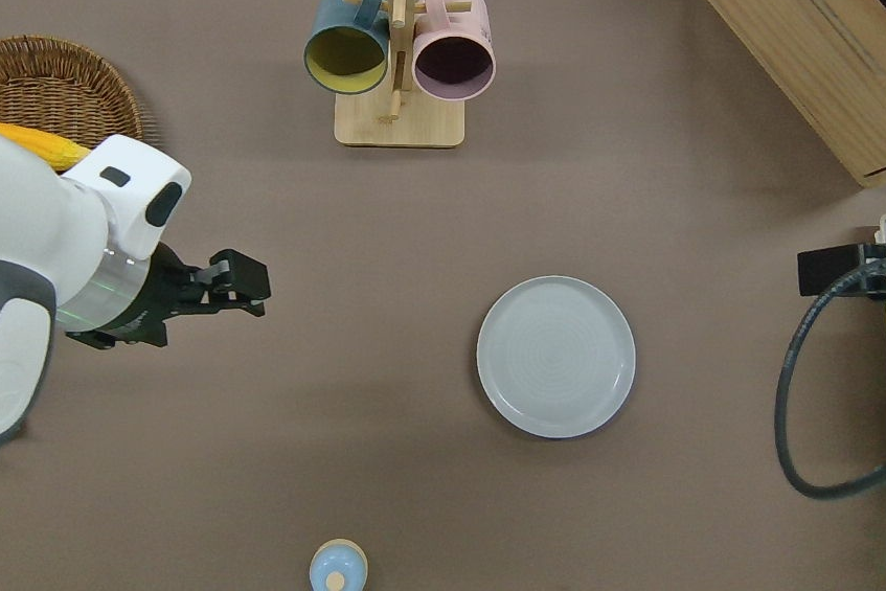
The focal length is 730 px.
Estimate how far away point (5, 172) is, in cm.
35.9
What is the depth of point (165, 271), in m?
0.51
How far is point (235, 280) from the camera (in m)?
0.54
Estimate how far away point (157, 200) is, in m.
0.46
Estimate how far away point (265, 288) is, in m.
0.58
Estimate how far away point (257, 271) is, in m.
0.58
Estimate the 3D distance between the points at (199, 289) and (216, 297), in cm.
3.2
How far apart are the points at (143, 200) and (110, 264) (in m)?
0.05
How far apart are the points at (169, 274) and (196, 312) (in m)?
0.06
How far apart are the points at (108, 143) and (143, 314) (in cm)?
11.7
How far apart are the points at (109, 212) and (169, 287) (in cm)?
8.6
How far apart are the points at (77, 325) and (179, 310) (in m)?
0.10
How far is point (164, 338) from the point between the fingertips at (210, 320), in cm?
4.3
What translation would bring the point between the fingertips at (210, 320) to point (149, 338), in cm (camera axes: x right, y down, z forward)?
-4.4, 1.1, -2.6
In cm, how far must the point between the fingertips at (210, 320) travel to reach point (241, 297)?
7.3
